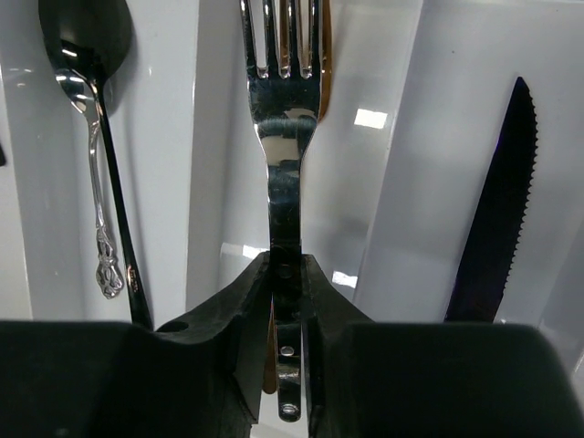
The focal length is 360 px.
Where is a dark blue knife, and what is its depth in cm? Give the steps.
Position in the image: (498, 228)
Edges: (480, 198), (524, 210)
Apparent span = sqrt((524 - 480)**2 + (210 - 198)**2) = 46 px
Actual span ~ 1.8 cm
Distance from the camera = focal length * actual span / apparent span = 360 * 1.8 / 46 = 14.1 cm
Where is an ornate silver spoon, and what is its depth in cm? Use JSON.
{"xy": [95, 173], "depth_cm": 21.0}
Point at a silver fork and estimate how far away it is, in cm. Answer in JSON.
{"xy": [283, 137], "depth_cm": 11.5}
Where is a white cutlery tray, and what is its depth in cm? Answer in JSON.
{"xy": [401, 182], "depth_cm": 16.0}
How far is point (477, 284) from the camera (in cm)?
16.0
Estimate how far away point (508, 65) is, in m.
0.14
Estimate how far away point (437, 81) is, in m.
0.14
